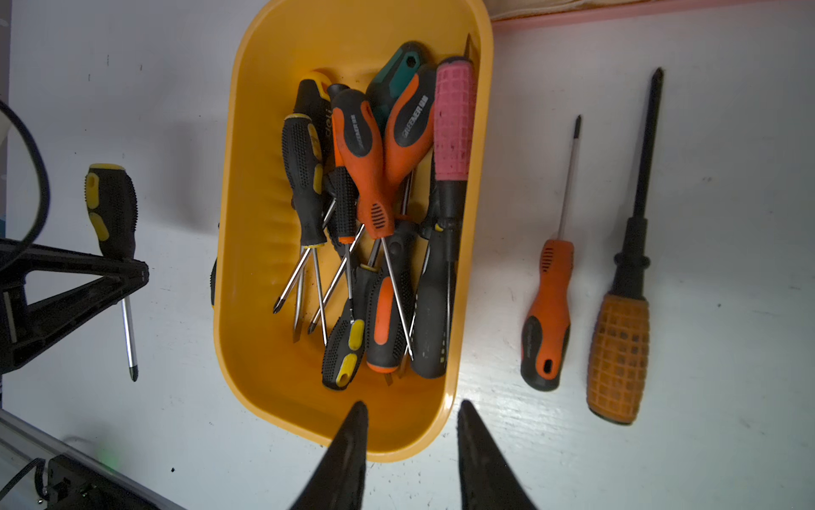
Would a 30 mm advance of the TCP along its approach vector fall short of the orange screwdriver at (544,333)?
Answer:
yes
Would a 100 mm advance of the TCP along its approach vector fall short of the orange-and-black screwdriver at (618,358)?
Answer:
no
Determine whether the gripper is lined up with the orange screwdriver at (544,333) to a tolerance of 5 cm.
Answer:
no
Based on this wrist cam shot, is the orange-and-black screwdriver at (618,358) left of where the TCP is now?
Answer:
no
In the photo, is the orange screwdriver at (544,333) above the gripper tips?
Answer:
yes
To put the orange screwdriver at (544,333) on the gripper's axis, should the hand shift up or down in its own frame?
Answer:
down
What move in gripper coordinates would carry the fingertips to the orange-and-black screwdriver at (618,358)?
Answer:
111 mm to the right, 27 mm down, 51 mm forward
